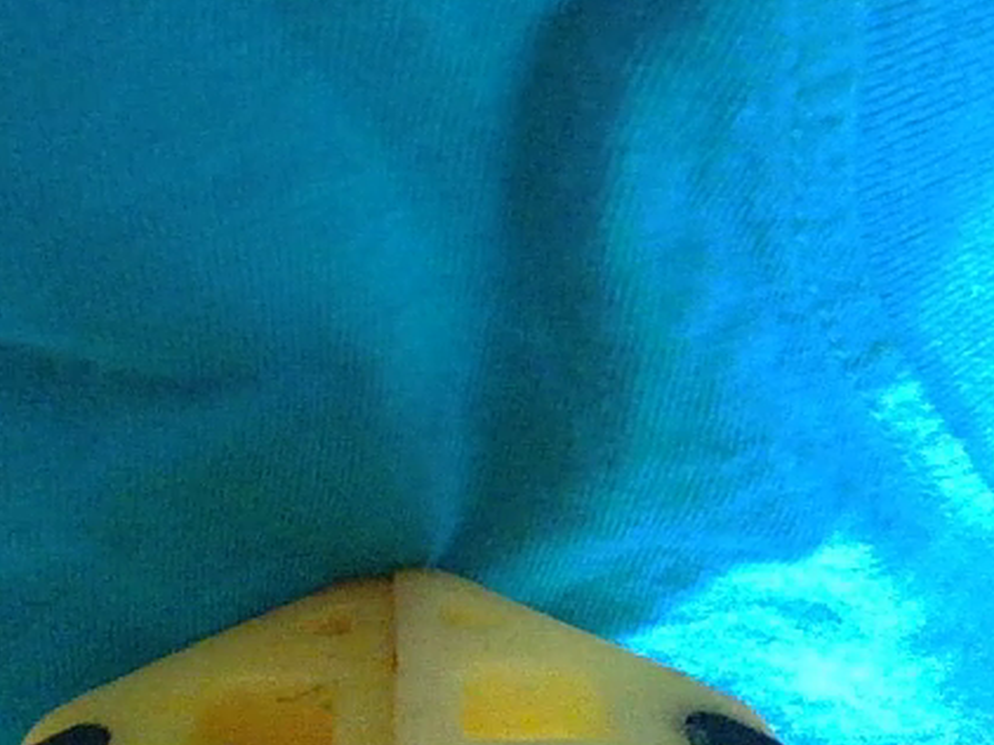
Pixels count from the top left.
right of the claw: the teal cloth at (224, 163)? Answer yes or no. no
